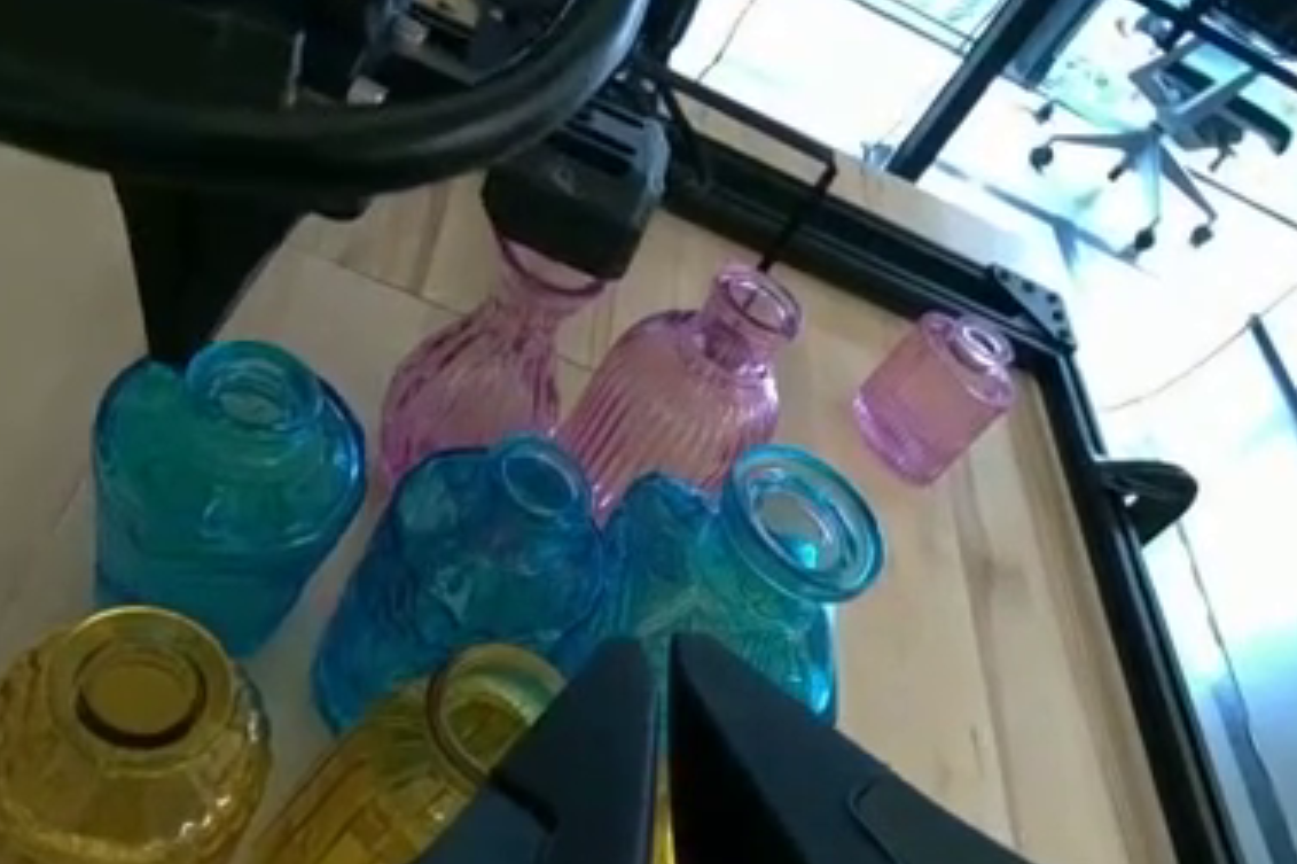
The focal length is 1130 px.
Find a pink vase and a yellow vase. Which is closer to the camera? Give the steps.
Pink vase: pixel (473, 394), depth: about 36.3 cm
Yellow vase: pixel (122, 745), depth: about 21.3 cm
Depths: 21.3 < 36.3
Closer to the camera: yellow vase
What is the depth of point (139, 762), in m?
0.214
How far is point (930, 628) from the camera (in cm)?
54.8
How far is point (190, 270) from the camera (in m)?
0.259
